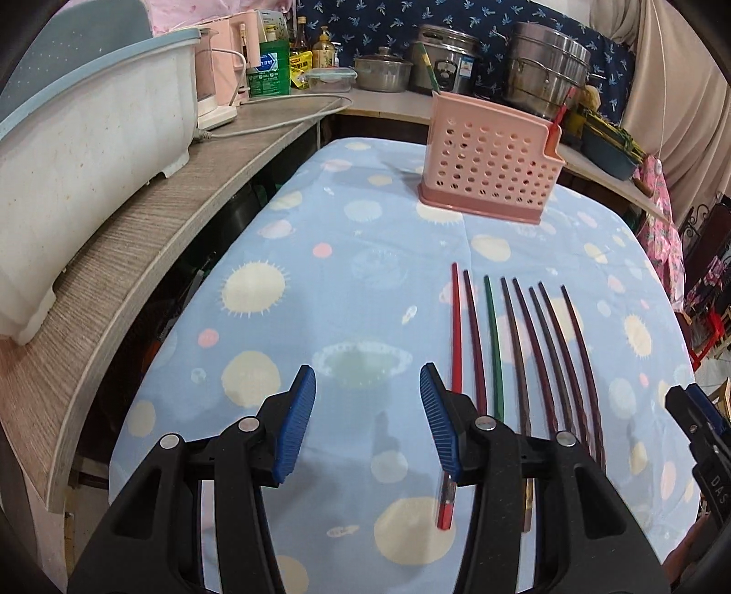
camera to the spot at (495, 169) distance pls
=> 29.3 cm.
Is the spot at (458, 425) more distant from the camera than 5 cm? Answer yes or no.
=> Yes.
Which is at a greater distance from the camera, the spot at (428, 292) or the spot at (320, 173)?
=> The spot at (320, 173).
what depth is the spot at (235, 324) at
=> 22.4 cm.
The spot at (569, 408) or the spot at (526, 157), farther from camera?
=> The spot at (526, 157).
